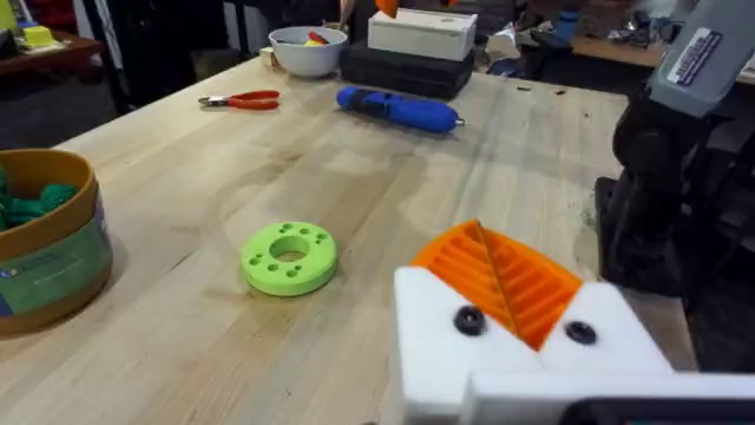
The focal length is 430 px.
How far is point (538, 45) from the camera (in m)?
1.510
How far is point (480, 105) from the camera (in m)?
0.772
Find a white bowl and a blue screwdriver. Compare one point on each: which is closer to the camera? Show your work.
White bowl: at (308, 60), depth ≈ 81.2 cm
Blue screwdriver: at (428, 116), depth ≈ 64.6 cm
Comparison: 64.6 < 81.2
Closer to the camera: blue screwdriver
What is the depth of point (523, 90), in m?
0.854
